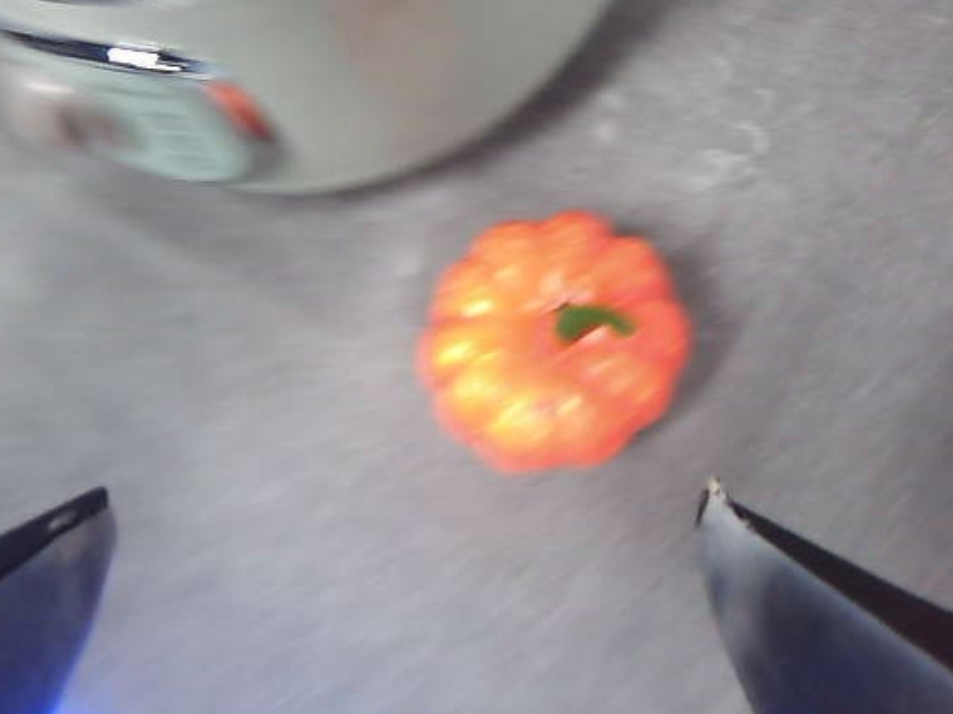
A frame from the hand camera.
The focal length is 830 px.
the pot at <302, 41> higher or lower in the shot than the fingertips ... higher
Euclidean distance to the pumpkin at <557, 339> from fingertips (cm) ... 12.3
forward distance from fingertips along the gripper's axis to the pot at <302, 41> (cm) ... 12.4
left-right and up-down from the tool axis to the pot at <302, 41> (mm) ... left by 28; up by 69
